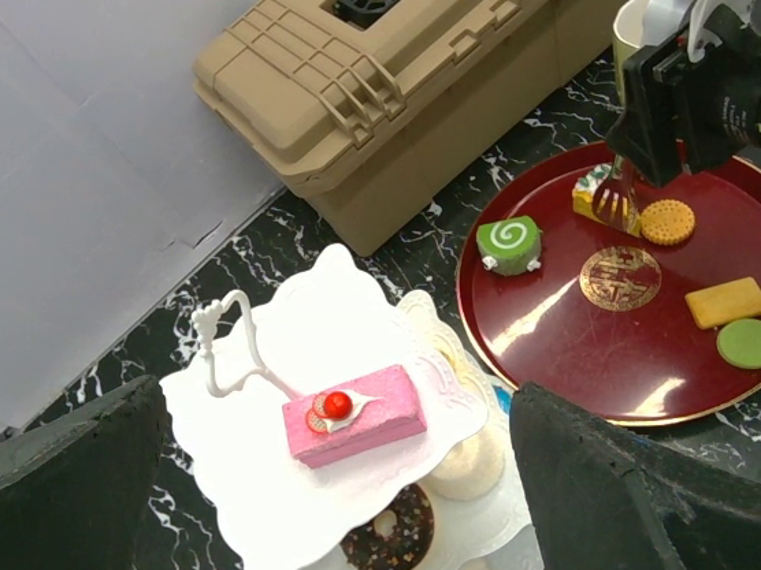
The pink cake at (362, 414) lies roughly 13.9 cm from the fingertips.
The left/right displacement of the chocolate donut at (386, 544) relative to the tool tip is 2.9 cm right.
Depth-wise, along the approach, the chocolate donut at (386, 544) lies in front of the fingers by 4.7 cm.
